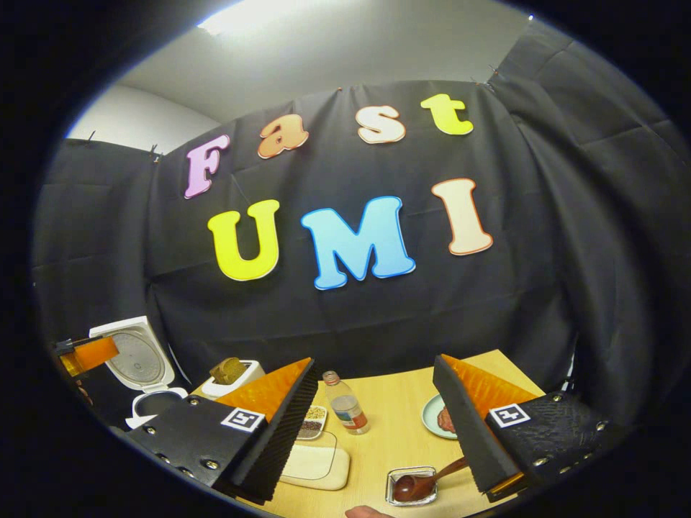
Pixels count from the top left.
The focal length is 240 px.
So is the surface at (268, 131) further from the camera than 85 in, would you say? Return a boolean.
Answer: false
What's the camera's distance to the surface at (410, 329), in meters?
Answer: 0.758
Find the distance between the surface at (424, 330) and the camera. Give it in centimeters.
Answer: 74.8
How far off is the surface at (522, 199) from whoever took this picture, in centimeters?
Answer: 68.0
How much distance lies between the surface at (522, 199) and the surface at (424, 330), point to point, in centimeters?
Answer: 68.5
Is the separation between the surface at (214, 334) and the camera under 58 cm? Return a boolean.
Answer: false
